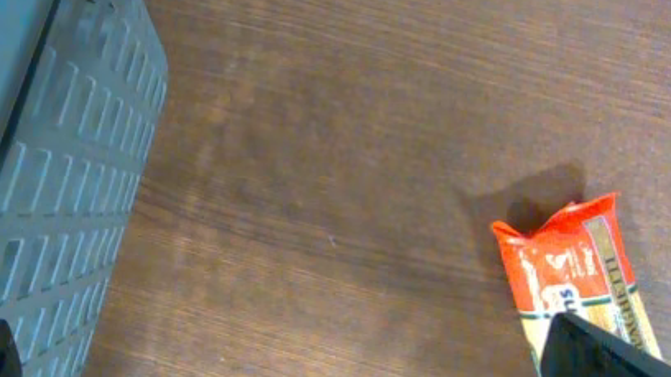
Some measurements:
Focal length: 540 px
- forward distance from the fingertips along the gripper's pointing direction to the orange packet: 22.5 cm
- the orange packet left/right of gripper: right
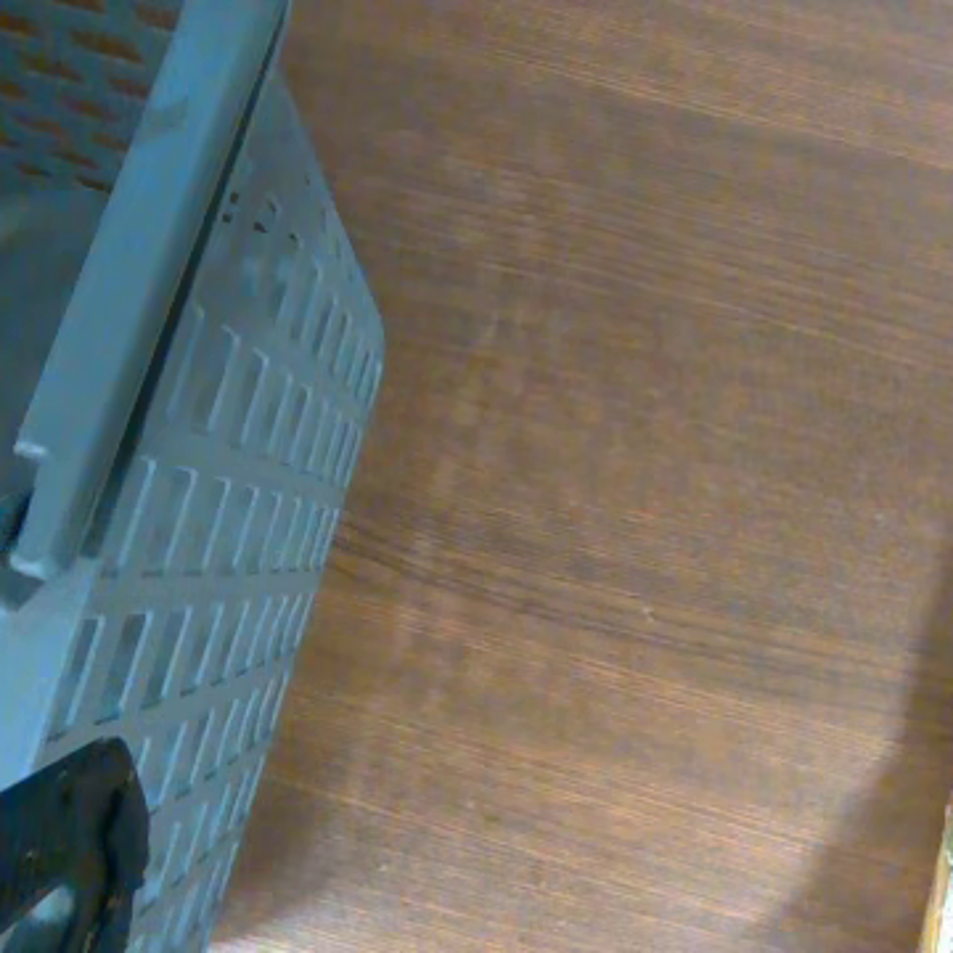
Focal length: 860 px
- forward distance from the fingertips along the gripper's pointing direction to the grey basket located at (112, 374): 6.5 cm
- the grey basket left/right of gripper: left
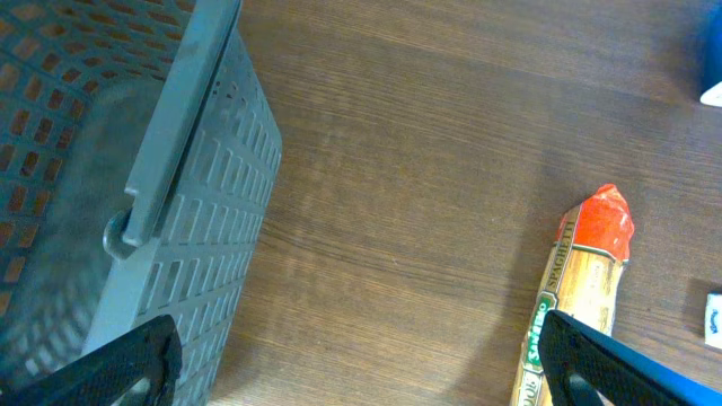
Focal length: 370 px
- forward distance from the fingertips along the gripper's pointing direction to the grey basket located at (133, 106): 35.9 cm
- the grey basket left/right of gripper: left
